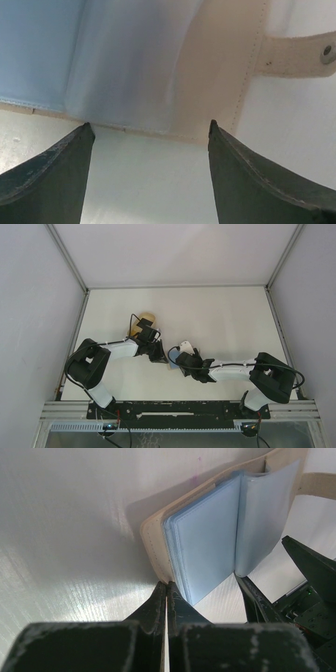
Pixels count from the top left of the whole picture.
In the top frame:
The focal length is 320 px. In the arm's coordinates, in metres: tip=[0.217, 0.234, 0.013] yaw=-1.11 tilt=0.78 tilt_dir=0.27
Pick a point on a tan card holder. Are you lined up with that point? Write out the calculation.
Tan card holder: pixel (250, 15)
Where the gripper would land, going straight down: (147, 128)
Offset right in the picture ≈ 0.054 m
Offset up in the picture ≈ 0.057 m
Picture right, in the arm's axes = (cos(yaw), sin(yaw)) = (cos(-1.11), sin(-1.11)) = (0.445, -0.896)
Picture up, in the arm's axes = (-sin(yaw), cos(yaw)) = (0.896, 0.445)
Move = offset right · picture right + offset up · picture up = 0.054 · (0.445, -0.896) + 0.057 · (0.896, 0.445) = (0.075, -0.023) m
Target = tip + move = (0.217, 0.234) + (0.075, -0.023) = (0.292, 0.211) m
Distance to move = √(0.075² + (-0.023)²) = 0.078 m
Lined up (within 0.02 m)? 0.078 ≥ 0.02, so no
